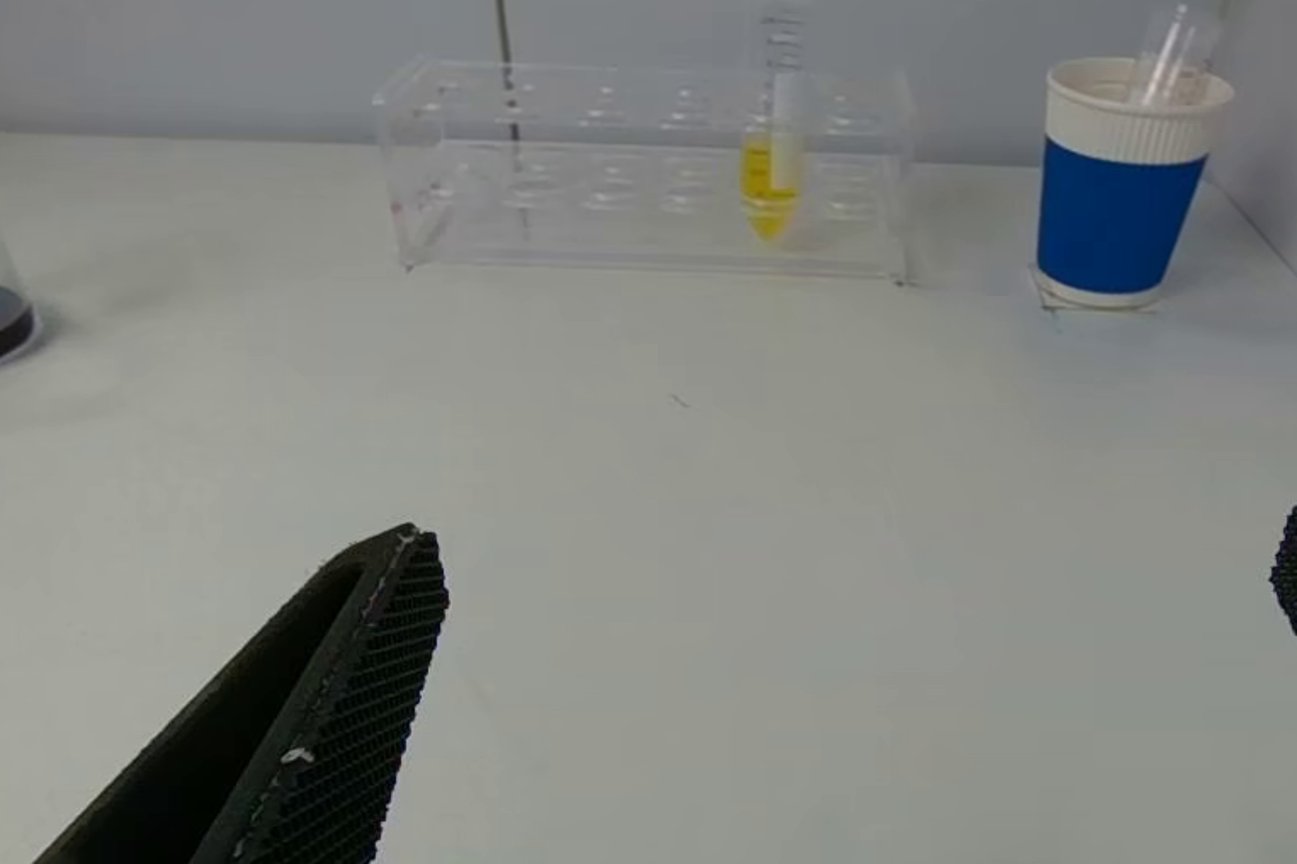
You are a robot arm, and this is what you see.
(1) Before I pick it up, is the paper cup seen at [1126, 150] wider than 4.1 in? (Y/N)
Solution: N
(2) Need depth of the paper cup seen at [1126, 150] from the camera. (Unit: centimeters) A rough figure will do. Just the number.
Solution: 45
